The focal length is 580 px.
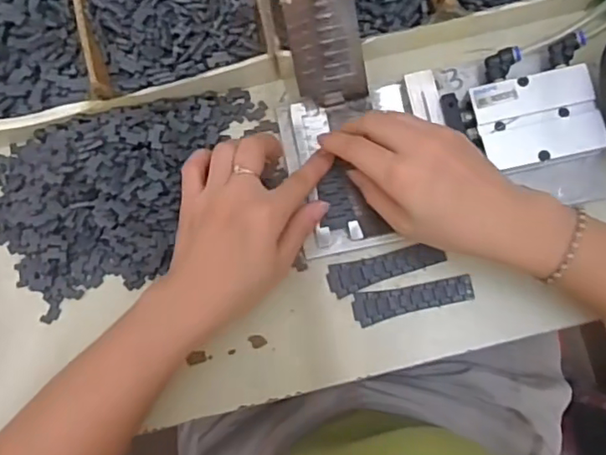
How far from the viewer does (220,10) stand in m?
0.428

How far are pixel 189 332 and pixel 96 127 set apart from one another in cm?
16.5

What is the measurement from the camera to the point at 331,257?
0.427 metres

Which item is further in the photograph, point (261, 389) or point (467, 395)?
point (467, 395)

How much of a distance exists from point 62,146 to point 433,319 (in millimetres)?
293

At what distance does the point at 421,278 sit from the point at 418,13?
18.8cm

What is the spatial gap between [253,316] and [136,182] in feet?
0.417

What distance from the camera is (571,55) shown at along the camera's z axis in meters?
0.412

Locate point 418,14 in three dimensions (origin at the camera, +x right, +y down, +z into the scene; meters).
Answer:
(0.082, -0.151, 0.414)

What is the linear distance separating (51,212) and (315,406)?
0.908ft

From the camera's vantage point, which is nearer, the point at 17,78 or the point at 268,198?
the point at 268,198

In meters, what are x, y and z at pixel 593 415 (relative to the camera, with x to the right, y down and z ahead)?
(0.430, 0.278, 0.863)

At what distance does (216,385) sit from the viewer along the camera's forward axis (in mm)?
418

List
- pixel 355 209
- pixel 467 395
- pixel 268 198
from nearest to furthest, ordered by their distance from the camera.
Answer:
pixel 268 198 → pixel 355 209 → pixel 467 395

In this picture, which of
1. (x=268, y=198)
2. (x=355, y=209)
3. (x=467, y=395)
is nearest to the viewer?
(x=268, y=198)

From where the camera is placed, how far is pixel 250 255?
370mm

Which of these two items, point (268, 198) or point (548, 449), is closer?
point (268, 198)

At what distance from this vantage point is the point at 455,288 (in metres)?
0.416

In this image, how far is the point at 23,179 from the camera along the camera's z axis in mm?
426

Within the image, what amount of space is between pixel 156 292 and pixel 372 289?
15.0 centimetres

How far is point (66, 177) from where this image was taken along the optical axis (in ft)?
1.380

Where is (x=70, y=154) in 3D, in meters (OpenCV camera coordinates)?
(-0.166, -0.052, 0.416)

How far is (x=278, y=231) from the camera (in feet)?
1.223
